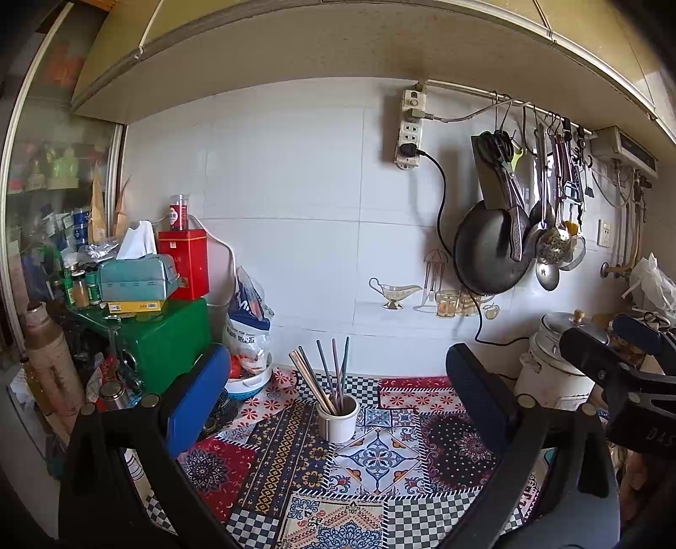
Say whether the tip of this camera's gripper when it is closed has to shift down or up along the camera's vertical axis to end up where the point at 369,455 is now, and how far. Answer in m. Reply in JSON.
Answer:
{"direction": "down", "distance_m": 0.367}

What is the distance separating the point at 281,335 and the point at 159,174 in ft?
2.159

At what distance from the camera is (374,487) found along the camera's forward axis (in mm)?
377

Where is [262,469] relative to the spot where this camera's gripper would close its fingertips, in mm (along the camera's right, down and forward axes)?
(-156, 370, 271)

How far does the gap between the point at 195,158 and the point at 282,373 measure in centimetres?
69.7

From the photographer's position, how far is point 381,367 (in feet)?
2.311

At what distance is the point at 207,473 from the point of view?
14.10 inches

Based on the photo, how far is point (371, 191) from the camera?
60.5 cm

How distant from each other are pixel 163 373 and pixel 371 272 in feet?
1.887

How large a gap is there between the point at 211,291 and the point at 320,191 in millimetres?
437

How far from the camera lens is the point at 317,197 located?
62.3 cm

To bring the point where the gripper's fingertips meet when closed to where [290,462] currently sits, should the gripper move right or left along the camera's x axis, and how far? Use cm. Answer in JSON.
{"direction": "left", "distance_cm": 10.1}

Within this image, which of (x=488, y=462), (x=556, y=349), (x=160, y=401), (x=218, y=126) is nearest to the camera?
(x=160, y=401)

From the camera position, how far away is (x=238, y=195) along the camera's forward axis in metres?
0.646

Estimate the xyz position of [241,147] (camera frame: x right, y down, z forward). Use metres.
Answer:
(-0.264, -0.340, 0.615)

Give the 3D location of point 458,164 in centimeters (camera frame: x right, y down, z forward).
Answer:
(29.7, -26.6, 55.8)

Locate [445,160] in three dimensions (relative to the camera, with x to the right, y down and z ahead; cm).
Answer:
(26.4, -27.4, 56.0)

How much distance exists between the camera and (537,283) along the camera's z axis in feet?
1.942

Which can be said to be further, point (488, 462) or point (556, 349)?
point (556, 349)

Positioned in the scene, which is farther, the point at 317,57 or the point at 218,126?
the point at 218,126

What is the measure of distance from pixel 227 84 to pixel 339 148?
0.382 metres

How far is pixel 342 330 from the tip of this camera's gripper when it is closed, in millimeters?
575

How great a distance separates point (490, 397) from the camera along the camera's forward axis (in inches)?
2.78

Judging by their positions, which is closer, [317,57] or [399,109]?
[317,57]

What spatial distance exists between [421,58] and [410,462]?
87.8 centimetres

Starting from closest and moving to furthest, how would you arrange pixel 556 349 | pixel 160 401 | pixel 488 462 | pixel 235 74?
pixel 160 401 < pixel 488 462 < pixel 556 349 < pixel 235 74

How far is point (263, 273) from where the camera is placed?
68.5 centimetres
